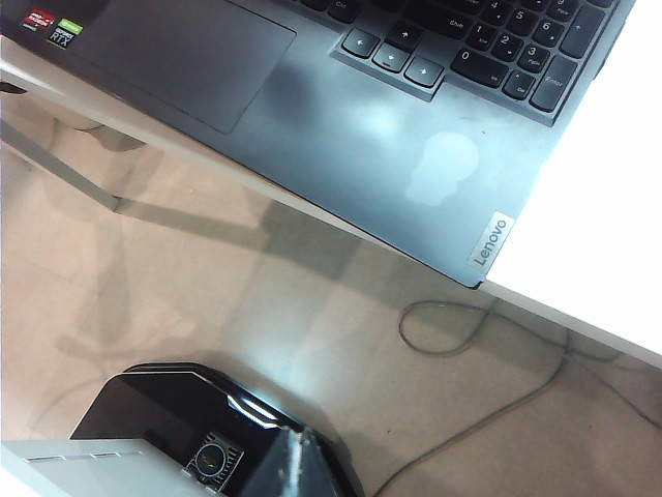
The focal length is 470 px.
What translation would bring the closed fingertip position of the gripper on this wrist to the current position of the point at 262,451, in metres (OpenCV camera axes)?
(-0.125, 0.329, 0.749)

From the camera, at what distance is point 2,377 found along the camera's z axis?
1.04 m

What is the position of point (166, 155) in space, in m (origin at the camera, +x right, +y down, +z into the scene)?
(-0.409, -0.218, 1.130)

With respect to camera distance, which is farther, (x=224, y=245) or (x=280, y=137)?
(x=224, y=245)

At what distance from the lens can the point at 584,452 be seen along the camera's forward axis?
2.872 feet

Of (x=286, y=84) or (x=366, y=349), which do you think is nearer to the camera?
(x=286, y=84)

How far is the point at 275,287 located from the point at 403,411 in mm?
367

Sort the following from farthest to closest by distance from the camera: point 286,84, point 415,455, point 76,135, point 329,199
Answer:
1. point 76,135
2. point 415,455
3. point 286,84
4. point 329,199

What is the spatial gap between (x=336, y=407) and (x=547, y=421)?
0.40 m

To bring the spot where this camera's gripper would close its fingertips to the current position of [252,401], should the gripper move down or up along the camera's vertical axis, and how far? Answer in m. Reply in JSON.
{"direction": "down", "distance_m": 0.262}

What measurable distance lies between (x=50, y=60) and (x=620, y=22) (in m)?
0.34

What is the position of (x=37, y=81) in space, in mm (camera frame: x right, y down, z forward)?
(-194, -108, 306)

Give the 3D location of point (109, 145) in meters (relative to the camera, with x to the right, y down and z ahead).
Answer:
(-0.556, -0.248, 1.155)

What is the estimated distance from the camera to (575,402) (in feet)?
2.95

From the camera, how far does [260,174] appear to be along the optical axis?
259mm

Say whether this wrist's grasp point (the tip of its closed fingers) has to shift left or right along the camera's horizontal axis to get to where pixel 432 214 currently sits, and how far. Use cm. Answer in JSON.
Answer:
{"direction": "right", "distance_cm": 5.8}

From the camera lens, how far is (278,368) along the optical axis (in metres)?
0.97

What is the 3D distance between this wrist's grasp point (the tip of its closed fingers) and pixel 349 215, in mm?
161

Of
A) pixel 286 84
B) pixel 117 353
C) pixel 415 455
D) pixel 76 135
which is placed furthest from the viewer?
pixel 76 135

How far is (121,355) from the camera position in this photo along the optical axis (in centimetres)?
101.8

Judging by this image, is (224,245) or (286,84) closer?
(286,84)

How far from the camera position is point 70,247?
3.599ft

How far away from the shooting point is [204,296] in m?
1.03

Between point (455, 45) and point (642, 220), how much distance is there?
13.9 centimetres

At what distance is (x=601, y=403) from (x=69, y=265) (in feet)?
3.80

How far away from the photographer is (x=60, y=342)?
1043 mm

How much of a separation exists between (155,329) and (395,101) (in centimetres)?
91.1
